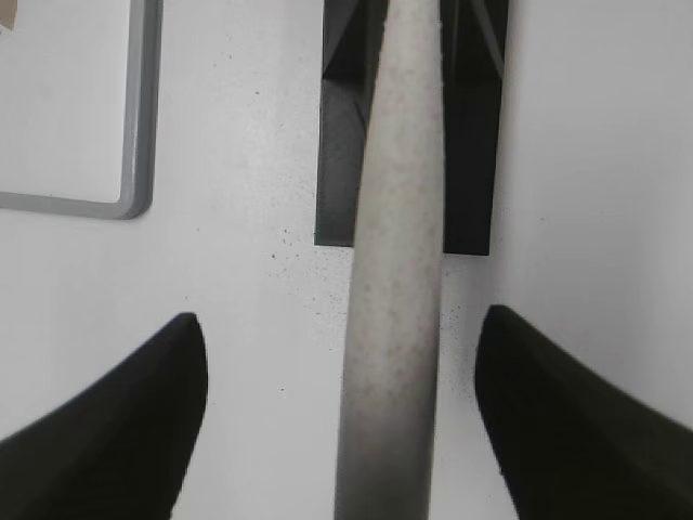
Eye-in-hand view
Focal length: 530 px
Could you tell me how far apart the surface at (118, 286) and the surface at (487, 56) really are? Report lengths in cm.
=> 19.5 cm
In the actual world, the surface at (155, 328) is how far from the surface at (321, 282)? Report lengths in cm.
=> 8.5 cm
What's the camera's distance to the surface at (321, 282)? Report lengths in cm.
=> 24.8 cm
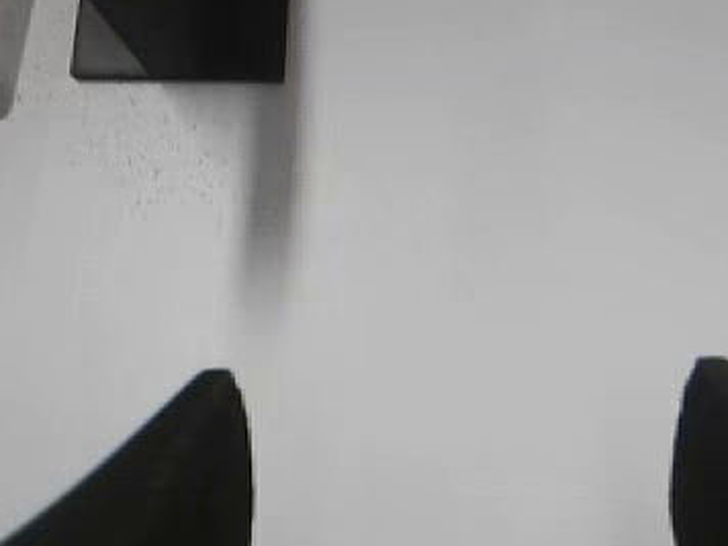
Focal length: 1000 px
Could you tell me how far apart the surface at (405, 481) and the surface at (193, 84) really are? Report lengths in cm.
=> 16.3 cm
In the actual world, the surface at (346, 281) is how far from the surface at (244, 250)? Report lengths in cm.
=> 3.8 cm
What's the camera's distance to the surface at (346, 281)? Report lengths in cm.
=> 35.9 cm
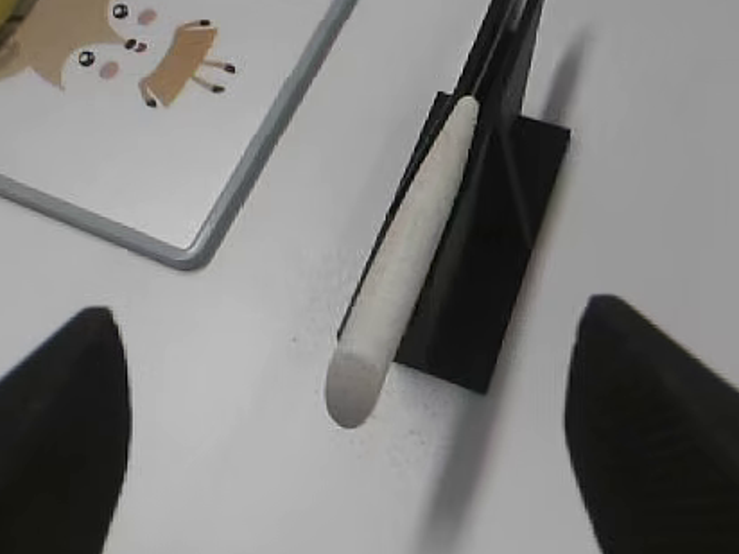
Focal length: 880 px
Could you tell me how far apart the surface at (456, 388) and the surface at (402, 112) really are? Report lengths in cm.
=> 16.1 cm
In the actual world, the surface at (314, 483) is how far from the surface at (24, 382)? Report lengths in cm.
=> 33.7 cm
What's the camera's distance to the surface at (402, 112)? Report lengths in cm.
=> 49.7 cm
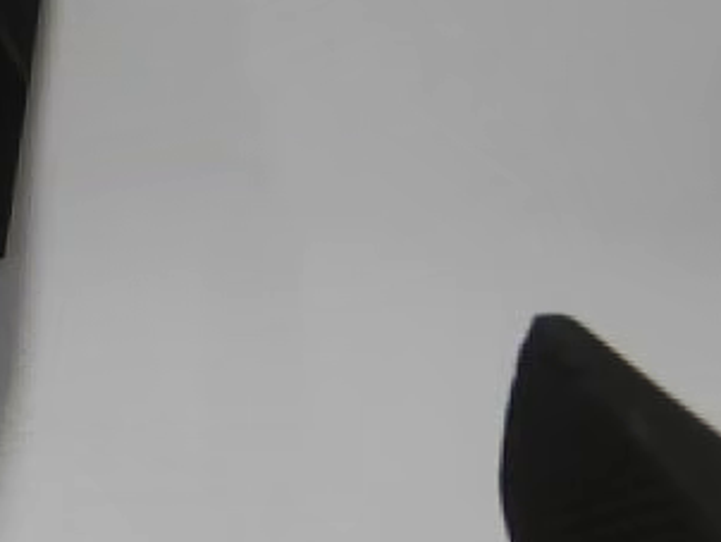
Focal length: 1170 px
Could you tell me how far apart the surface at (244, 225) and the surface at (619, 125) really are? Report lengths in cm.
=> 14.5 cm
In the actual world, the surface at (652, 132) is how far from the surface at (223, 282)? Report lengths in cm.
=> 16.9 cm
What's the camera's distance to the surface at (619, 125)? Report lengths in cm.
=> 44.1 cm
